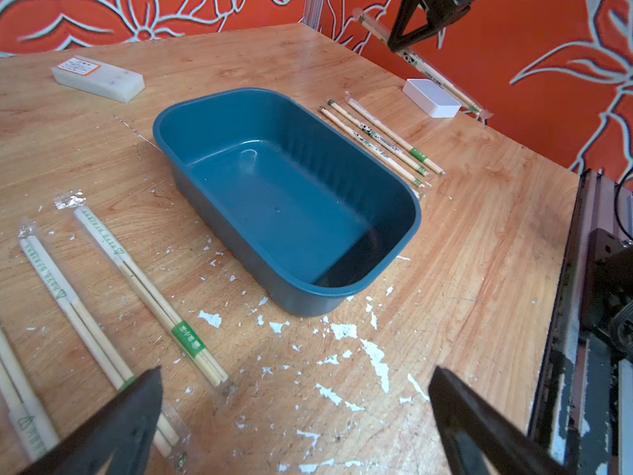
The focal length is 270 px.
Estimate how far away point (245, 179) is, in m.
0.310
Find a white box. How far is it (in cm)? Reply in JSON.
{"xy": [426, 94], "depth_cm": 53.5}
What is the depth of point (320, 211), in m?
0.301
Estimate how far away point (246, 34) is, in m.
0.592
